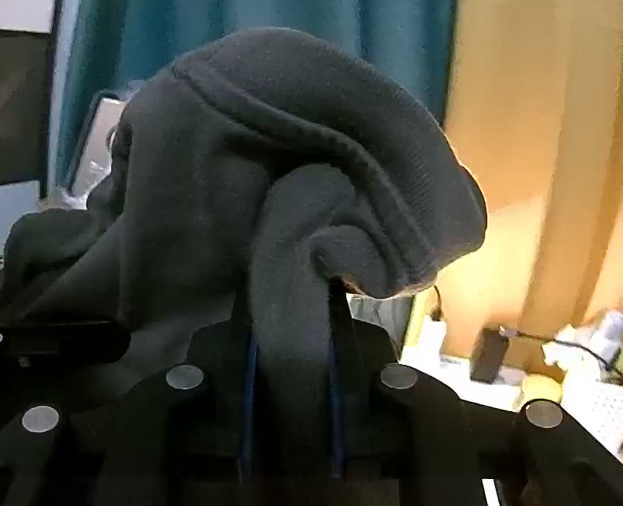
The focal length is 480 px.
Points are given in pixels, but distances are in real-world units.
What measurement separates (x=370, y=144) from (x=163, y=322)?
0.082m

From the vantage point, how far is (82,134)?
609 mm

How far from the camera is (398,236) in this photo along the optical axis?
10.3 centimetres

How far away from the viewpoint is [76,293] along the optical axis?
0.144 meters

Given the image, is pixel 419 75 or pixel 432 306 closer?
pixel 419 75

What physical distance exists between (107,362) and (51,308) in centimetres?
2.7

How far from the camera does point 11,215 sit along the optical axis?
662 millimetres

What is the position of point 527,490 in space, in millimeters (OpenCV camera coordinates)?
(32, 38, 61)

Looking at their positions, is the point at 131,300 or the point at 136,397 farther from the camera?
the point at 131,300

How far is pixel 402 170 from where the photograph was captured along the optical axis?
10.3 centimetres

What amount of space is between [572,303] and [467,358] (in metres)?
0.165

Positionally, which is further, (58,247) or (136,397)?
(58,247)

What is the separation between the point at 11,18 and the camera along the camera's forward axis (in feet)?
1.742

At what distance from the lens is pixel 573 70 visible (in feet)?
1.424

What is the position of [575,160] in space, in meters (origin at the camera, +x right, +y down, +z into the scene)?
(0.315, -0.096, 0.497)

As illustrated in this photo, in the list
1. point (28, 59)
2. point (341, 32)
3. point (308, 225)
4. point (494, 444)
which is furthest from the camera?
point (28, 59)

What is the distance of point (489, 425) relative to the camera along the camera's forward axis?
7.5 cm

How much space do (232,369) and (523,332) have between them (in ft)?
1.965

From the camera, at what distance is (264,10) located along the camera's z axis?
0.586m

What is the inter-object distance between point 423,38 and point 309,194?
0.501m

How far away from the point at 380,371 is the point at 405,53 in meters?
0.519

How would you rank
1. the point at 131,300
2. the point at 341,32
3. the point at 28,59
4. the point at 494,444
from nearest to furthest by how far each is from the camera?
the point at 494,444 < the point at 131,300 < the point at 341,32 < the point at 28,59

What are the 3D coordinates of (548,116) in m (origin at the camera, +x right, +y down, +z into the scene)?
(0.265, -0.139, 0.467)
